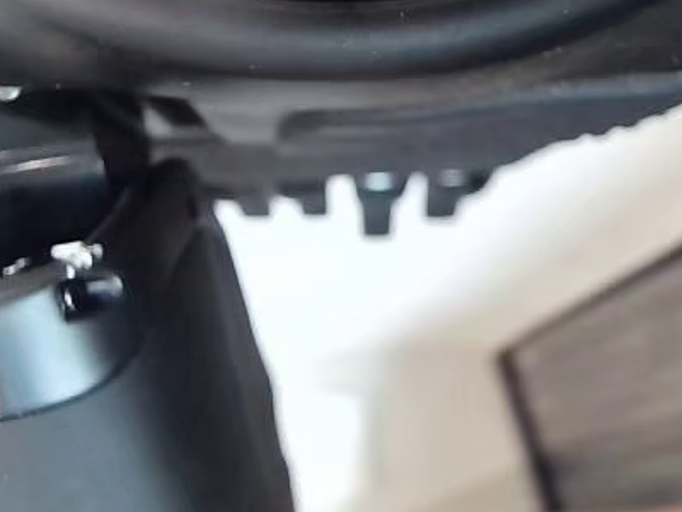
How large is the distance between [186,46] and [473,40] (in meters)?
0.027

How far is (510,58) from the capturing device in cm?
5.3

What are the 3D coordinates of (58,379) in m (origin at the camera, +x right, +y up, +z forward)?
(-0.029, -0.013, 0.050)

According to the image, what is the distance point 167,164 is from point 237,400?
0.032m

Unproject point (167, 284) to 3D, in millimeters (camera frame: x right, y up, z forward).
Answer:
(-20, -3, 58)

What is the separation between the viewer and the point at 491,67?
0.054 metres

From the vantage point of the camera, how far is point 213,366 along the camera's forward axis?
6.4cm

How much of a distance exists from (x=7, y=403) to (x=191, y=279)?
0.078 feet

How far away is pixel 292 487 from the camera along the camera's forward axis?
0.085m

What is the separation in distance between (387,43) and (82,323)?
1.60 inches

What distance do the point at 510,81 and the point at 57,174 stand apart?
49mm

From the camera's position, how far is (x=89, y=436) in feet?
0.173

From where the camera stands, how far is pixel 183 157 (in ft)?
0.230

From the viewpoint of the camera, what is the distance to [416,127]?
6.6cm

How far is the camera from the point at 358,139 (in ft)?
0.228

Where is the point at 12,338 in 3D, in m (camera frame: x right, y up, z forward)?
(-0.033, -0.008, 0.049)

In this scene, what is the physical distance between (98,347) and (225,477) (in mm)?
26

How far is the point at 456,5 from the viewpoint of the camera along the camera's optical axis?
5.0 cm
